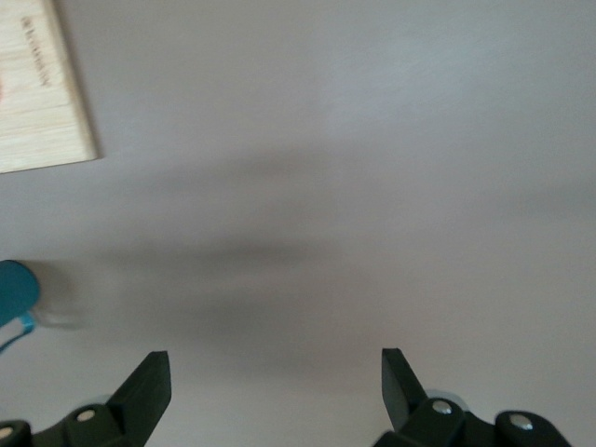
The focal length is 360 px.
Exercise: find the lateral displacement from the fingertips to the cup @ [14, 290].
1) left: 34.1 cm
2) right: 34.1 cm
1

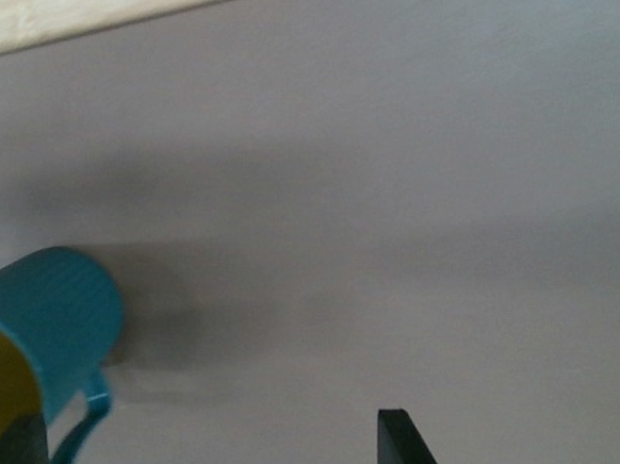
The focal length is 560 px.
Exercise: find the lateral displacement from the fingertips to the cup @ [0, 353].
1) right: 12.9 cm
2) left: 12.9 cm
2

